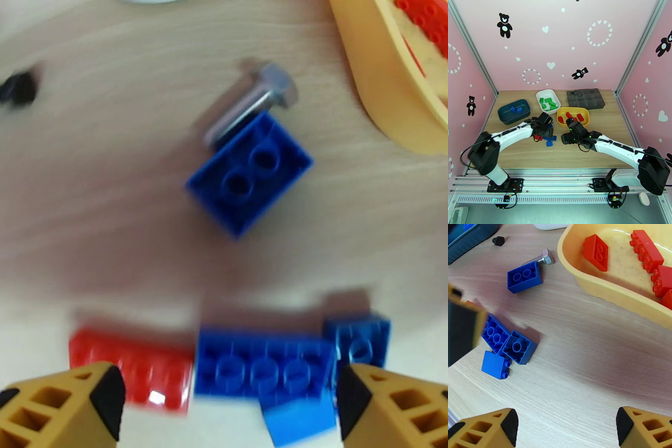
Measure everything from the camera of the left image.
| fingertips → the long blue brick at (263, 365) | 4.8 cm. |
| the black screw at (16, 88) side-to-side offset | Left 11.9 cm. |
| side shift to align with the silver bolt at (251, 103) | Right 0.9 cm. |
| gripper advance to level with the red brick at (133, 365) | 3.0 cm. |
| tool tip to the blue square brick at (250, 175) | 8.1 cm. |
